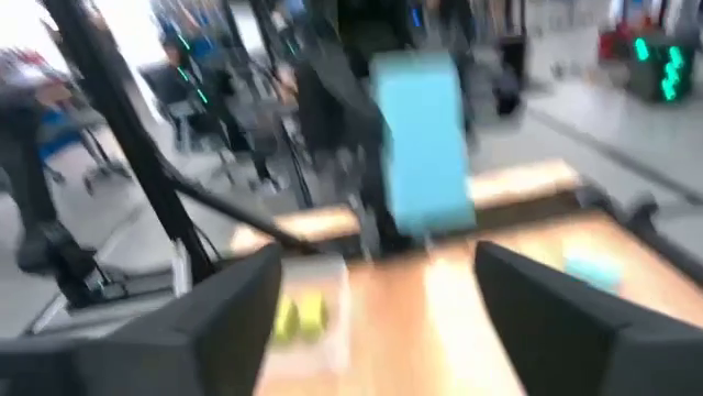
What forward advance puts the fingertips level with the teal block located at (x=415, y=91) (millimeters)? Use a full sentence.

In the gripper's forward direction, the gap from the tips to the teal block located at (x=415, y=91) measures 55 millimeters.

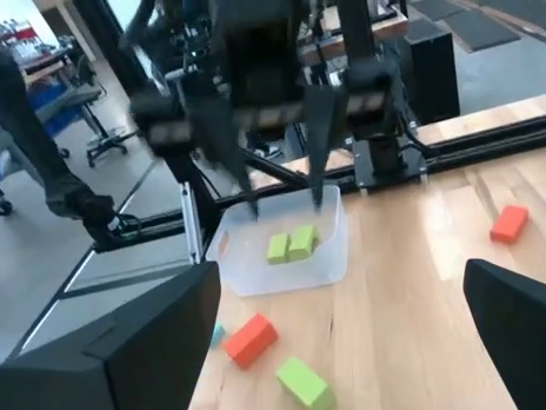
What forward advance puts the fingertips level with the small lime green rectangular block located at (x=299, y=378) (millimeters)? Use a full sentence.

In the gripper's forward direction, the gap from the tips to the small lime green rectangular block located at (x=299, y=378) measures 216 millimeters.

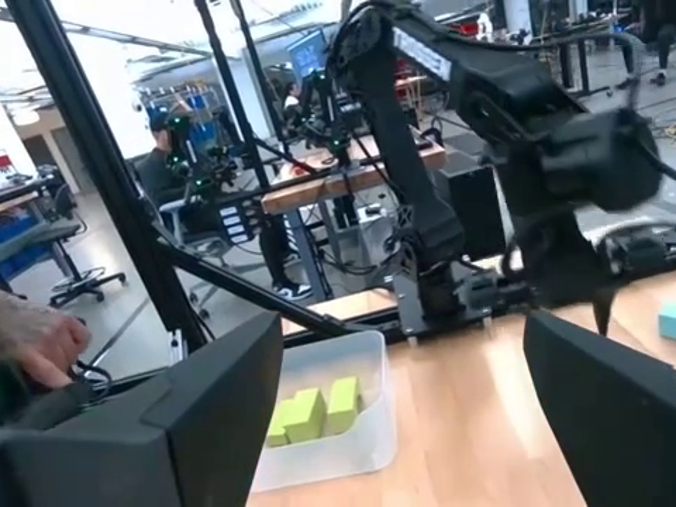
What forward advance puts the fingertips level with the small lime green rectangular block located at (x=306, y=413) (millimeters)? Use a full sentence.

In the gripper's forward direction, the gap from the tips to the small lime green rectangular block located at (x=306, y=413) measures 306 millimeters.

